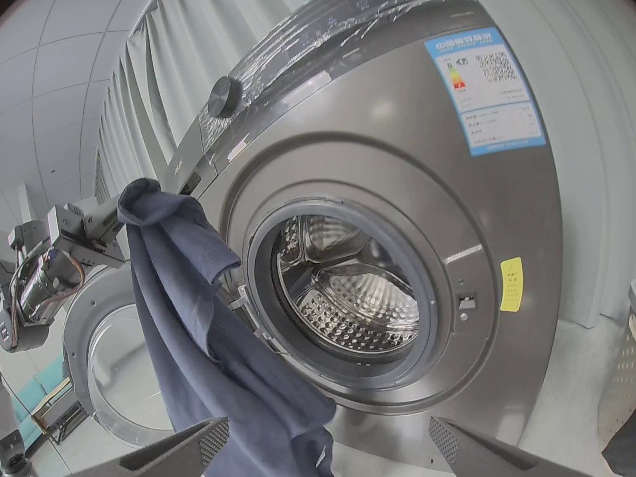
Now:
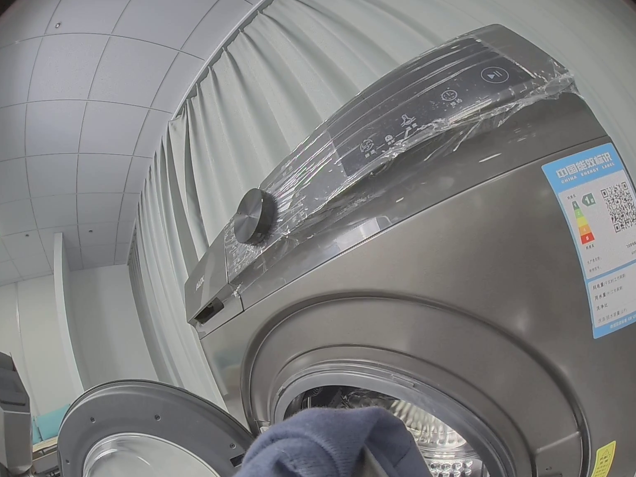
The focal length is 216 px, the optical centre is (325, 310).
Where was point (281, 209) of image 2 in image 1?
[244, 88]
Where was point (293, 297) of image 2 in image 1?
[255, 152]
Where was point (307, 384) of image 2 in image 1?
[269, 224]
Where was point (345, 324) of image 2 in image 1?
[293, 166]
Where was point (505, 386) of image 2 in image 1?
[408, 197]
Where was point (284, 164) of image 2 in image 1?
[247, 57]
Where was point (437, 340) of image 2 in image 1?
[355, 165]
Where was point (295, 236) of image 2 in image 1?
[255, 104]
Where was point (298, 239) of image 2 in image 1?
[257, 107]
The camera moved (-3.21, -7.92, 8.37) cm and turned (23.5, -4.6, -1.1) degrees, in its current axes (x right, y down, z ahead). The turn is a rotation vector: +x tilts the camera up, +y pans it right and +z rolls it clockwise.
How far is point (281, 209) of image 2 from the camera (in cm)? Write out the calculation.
Same point in image 1: (244, 88)
Lens distortion: too large to triangulate
Depth ≈ 18.9 cm
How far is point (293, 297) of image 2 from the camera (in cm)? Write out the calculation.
Same point in image 1: (255, 152)
Lens distortion: too large to triangulate
Depth ≈ 20.9 cm
